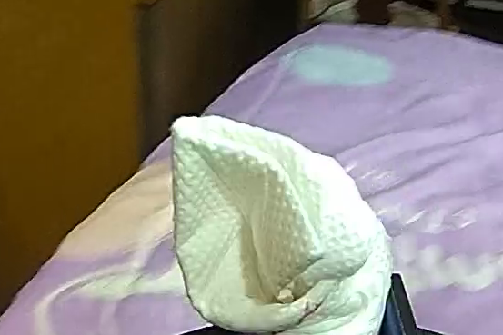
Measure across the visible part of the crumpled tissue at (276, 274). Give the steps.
Real size ≈ 3.9 cm
Endpoints: (182, 276), (393, 272)
Size in pixels = √((393 − 182)² + (276 − 272)²) = 211 px
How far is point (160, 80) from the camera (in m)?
0.578
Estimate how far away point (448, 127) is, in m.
0.635
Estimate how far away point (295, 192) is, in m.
0.091
